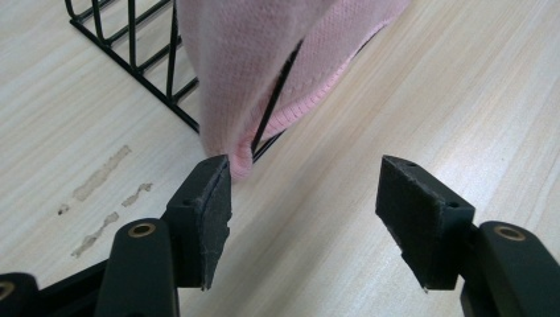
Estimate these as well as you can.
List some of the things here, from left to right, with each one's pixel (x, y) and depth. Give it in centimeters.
1. black wire basket: [111, 25], 19.8 cm
2. pink knitted cloth: [237, 50], 8.0 cm

